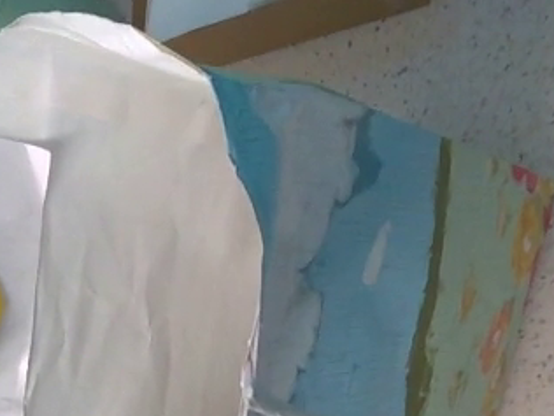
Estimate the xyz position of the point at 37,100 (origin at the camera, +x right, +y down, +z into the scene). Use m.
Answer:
(-0.083, -0.037, 0.236)

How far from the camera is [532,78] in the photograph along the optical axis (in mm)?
422

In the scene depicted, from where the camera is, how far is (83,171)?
0.833ft

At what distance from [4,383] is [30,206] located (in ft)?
0.219

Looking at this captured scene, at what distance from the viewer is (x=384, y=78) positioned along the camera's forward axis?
0.471 meters

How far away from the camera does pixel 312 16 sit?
0.479m

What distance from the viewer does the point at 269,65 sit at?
52.2 cm

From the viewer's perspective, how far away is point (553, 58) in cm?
41.9

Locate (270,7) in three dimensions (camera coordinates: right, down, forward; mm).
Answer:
(-5, -130, 470)

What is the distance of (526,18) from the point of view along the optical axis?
0.433 meters

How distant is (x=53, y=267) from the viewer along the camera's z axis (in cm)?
25.3

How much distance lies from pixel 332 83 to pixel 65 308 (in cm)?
29.0

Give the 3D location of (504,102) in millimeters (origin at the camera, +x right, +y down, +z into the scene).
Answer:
(132, -60, 427)

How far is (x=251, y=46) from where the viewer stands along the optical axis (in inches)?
20.32
